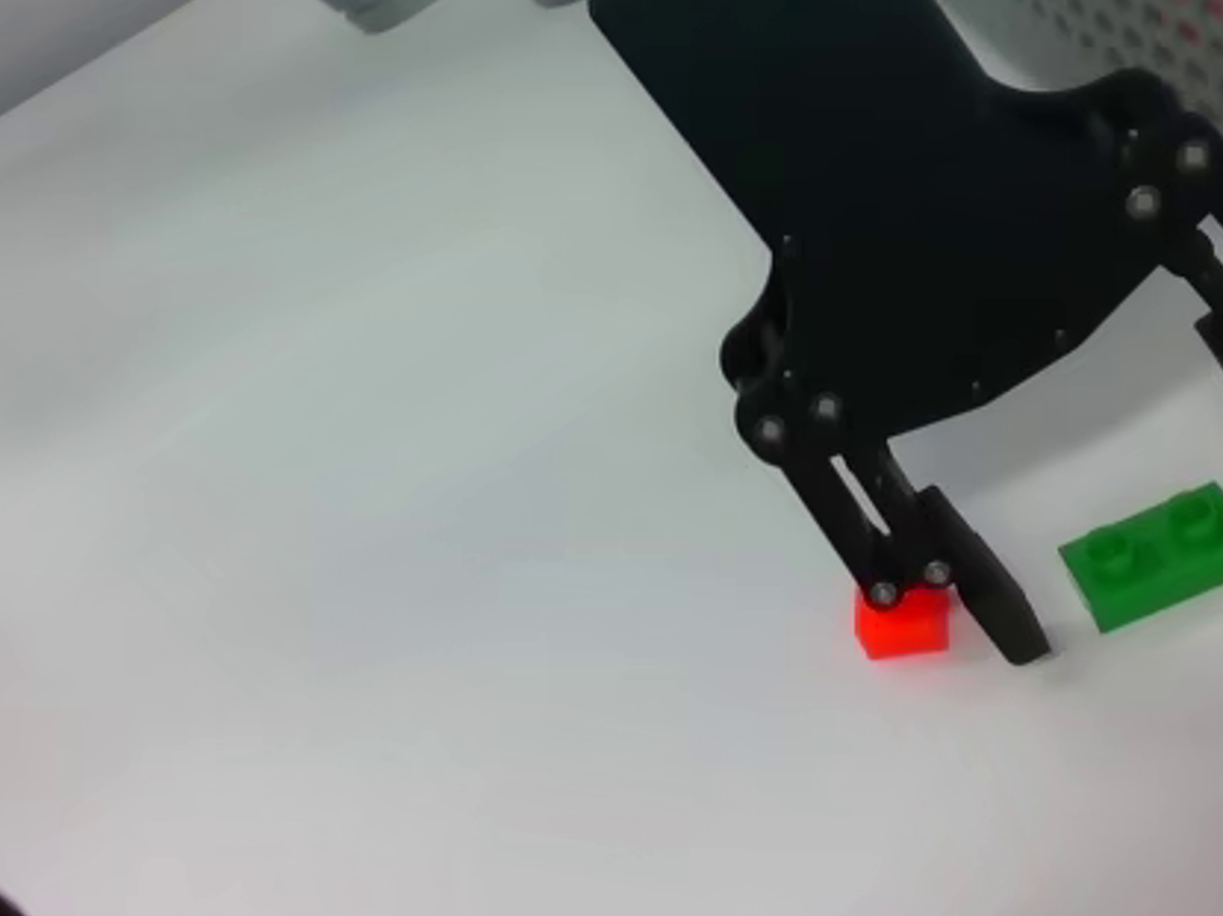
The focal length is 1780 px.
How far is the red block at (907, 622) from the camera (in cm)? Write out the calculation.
True span ≈ 1.8 cm
Opposite edges: (855, 630), (951, 616)
Span in pixels = √((951 - 855)² + (630 - 616)²) = 97 px
Depth = focal length × true span / span in pixels = 1780 × 1.8 / 97 = 33.0 cm
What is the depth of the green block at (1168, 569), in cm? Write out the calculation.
True span ≈ 1.8 cm
Opposite edges: (1144, 511), (1183, 603)
Span in pixels = √((1183 - 1144)² + (603 - 511)²) = 100 px
Depth = focal length × true span / span in pixels = 1780 × 1.8 / 100 = 32.0 cm
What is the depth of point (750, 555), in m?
0.381
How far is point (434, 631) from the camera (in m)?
0.407
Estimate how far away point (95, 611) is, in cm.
47.0
